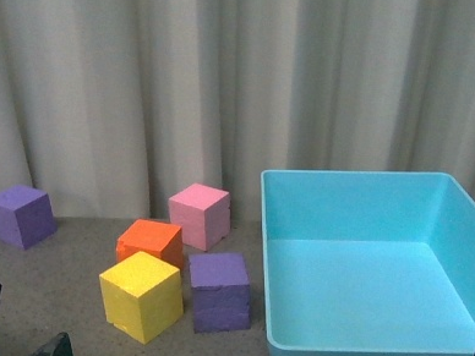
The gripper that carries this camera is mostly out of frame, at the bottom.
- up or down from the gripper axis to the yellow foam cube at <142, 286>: down
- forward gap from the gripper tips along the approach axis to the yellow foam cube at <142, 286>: 31.1 cm
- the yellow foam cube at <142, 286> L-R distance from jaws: left 8.8 cm
